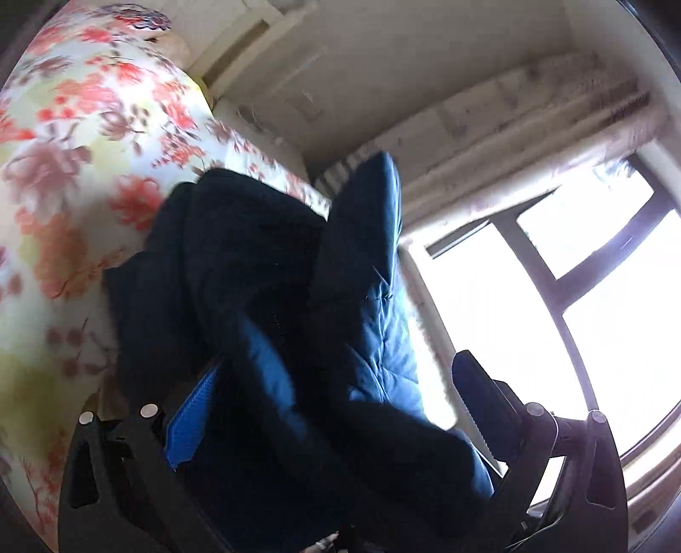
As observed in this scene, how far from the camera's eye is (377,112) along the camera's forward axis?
3.763ft

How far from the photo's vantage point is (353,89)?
1017 mm

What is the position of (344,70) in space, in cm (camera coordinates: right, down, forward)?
(-0.1, -97.3, 92.3)

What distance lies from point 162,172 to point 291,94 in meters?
1.043

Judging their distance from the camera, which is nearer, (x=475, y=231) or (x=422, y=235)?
(x=422, y=235)

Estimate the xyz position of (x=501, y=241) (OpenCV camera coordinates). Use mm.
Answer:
(797, -207, 1155)

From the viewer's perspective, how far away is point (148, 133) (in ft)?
0.700

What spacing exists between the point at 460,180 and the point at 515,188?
0.209m

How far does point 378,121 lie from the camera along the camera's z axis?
3.923 ft

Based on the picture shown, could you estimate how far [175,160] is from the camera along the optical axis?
0.840 ft

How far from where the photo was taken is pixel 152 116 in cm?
21.9

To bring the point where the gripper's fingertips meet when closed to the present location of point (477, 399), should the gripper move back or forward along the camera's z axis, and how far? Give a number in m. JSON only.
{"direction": "back", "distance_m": 0.049}

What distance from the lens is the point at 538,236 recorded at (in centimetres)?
103.9

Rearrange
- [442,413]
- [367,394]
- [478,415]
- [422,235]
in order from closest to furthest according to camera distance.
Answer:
[478,415], [367,394], [442,413], [422,235]

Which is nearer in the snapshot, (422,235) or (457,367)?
(457,367)

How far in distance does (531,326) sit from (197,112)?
1369 mm

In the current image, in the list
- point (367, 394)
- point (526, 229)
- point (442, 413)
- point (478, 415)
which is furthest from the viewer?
point (526, 229)

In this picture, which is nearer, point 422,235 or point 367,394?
point 367,394

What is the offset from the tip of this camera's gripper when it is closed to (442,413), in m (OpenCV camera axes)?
(0.259, 0.311, 0.466)

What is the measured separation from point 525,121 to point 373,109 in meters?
0.751

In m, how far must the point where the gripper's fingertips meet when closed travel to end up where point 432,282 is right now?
0.934

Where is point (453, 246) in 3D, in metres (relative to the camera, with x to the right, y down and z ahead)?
(0.577, -0.192, 1.305)

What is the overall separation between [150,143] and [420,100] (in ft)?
4.454

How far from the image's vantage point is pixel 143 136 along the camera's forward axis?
0.203 m

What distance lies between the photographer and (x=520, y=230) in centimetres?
109.5

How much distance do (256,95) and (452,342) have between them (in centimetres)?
127.5

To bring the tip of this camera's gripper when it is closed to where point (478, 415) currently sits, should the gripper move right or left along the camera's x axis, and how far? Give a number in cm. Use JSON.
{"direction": "right", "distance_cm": 5.0}
